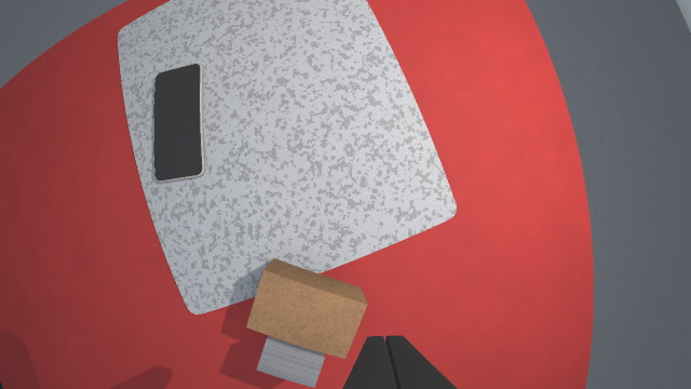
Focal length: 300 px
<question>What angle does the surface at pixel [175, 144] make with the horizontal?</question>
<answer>about 0°</answer>
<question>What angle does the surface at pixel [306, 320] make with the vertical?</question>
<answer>about 90°</answer>
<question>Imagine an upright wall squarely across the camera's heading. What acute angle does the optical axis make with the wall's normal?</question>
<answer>about 86°</answer>
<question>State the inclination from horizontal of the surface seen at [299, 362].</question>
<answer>about 16°</answer>
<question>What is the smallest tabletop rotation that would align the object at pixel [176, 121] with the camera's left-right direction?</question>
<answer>about 83°</answer>
